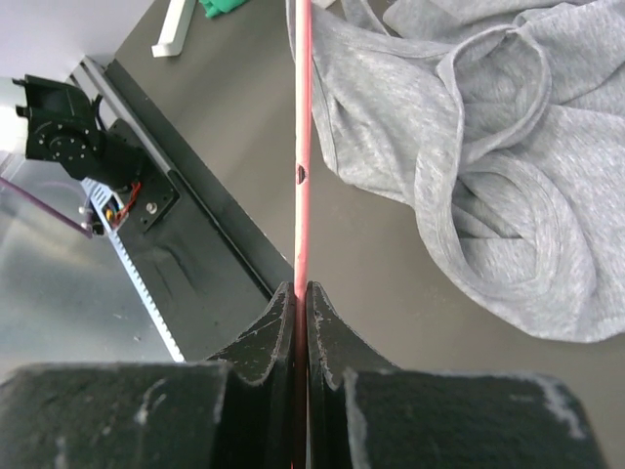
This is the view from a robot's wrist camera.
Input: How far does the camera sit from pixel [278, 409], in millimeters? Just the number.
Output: 47
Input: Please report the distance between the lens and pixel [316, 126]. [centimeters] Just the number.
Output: 36.8
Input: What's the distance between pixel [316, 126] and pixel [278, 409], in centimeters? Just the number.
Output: 34.6
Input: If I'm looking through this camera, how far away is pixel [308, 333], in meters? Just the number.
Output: 0.094
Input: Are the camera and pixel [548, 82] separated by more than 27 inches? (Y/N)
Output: N
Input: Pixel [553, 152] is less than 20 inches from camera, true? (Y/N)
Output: Y
